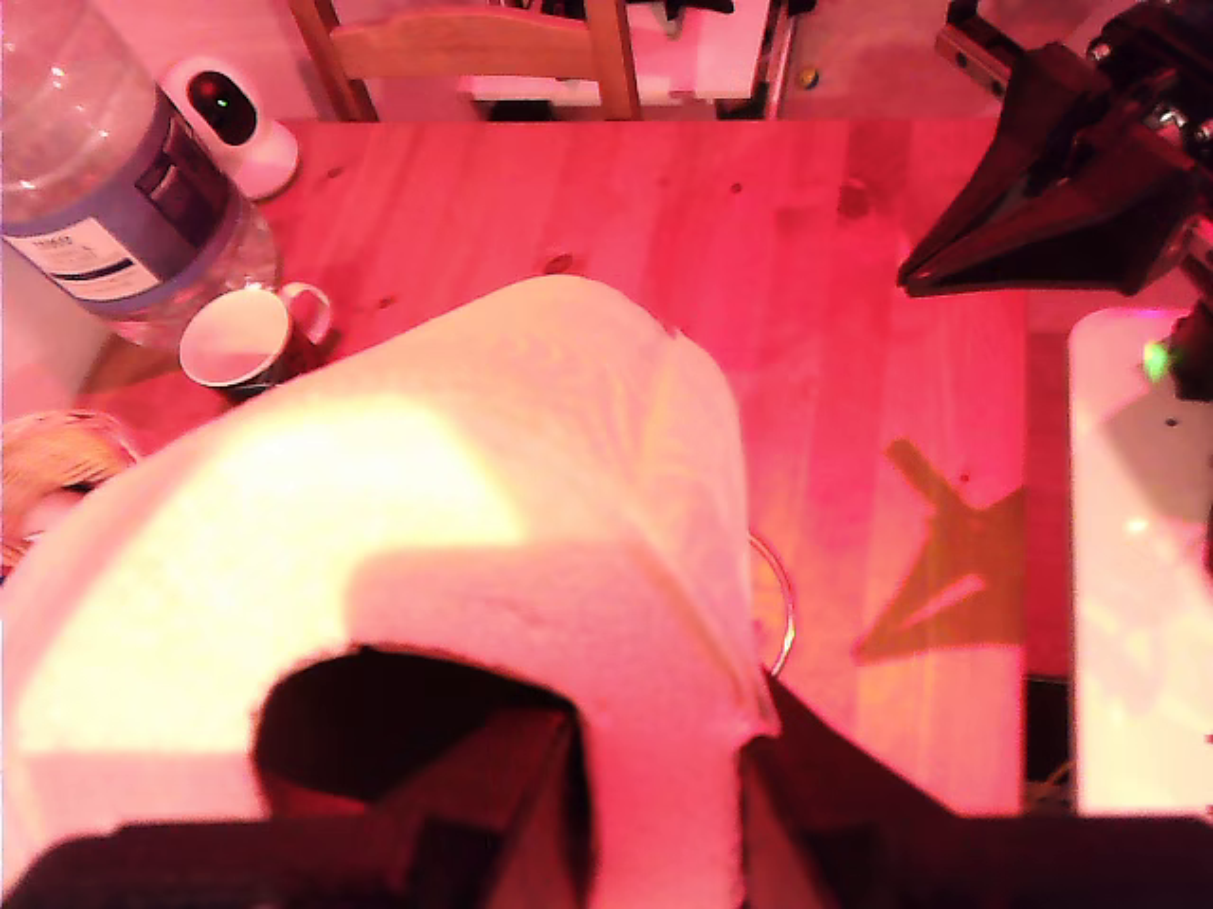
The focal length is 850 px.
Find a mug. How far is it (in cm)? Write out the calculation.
Pixel: (254, 336)
Opposite edges: (183, 370), (329, 301)
Span in pixels = sqrt((329 - 183)**2 + (370 - 301)**2) = 161 px
True span ~ 11.7 cm
Distance from the camera = focal length * true span / span in pixels = 850 * 11.7 / 161 = 61.8 cm
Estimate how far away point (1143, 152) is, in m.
0.260
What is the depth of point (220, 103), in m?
0.709
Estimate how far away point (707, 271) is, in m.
0.653
